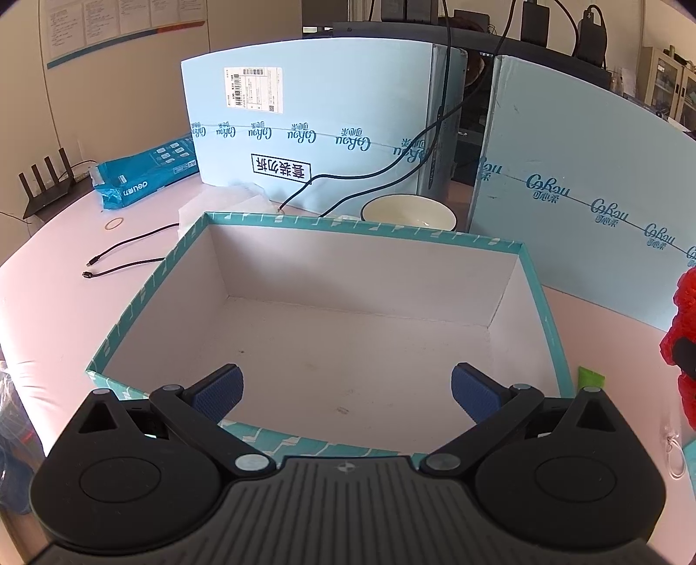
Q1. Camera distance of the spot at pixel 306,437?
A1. 246 millimetres

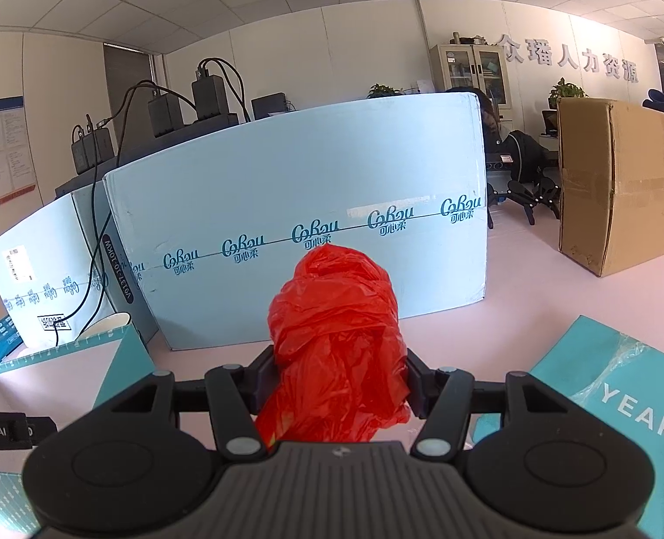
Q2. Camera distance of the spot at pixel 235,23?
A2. 2865 millimetres

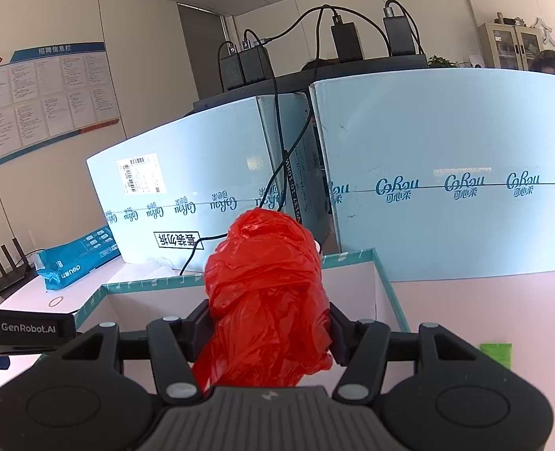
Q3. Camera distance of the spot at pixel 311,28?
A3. 3195 millimetres

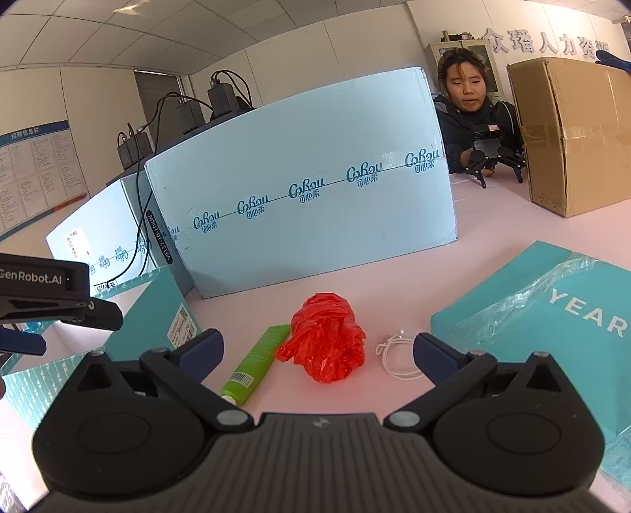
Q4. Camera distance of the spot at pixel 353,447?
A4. 47 millimetres

